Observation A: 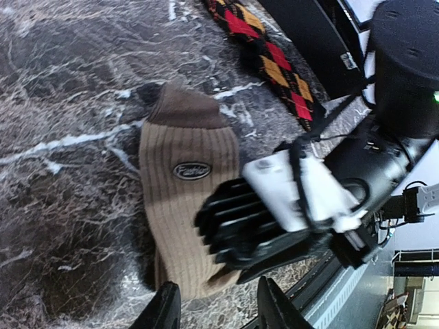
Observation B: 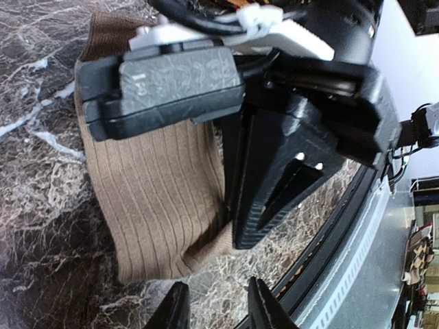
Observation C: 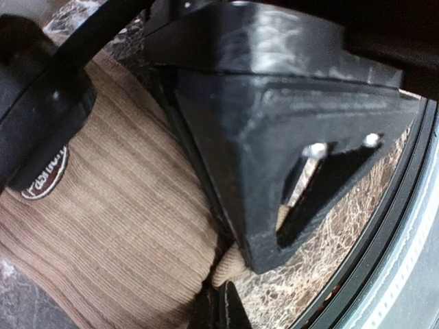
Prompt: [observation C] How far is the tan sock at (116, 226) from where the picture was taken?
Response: 0.081m

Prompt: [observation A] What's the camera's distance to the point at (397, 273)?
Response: 0.621m

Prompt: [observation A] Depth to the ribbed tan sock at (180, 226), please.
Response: 0.145m

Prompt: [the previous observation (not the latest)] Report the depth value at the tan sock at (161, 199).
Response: 0.132m

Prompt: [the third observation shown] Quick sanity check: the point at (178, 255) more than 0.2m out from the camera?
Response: nope

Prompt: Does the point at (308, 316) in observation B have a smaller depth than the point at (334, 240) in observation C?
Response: nope

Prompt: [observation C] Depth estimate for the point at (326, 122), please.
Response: 0.040m

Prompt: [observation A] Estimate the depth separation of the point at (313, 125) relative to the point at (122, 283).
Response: 0.173m

